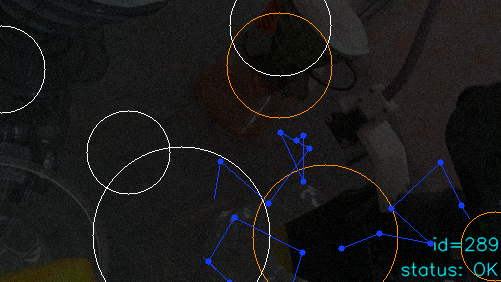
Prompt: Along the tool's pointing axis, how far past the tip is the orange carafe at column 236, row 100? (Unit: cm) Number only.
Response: 34.0

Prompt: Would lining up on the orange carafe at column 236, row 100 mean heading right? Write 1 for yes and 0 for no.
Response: 0

